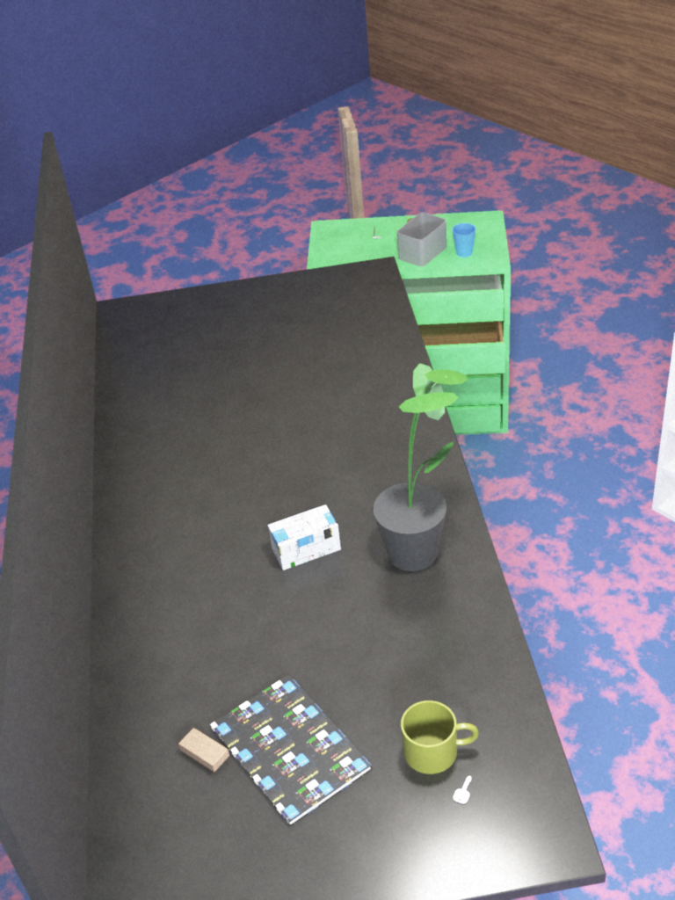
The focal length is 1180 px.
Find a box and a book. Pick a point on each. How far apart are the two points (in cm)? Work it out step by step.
Box: pixel (304, 537), depth ≈ 229.7 cm
Book: pixel (291, 749), depth ≈ 200.4 cm
Offset across the image ≈ 33.9 cm
Depth offset = 229.7 - 200.4 = 29.3 cm
Distance = √(offset across the image² + depth offset²) = √(33.9² + 29.3²) = 44.8 cm
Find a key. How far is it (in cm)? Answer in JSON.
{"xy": [462, 793], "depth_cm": 192.3}
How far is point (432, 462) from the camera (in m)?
2.16
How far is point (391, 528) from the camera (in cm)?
221.4
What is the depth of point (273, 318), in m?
2.98
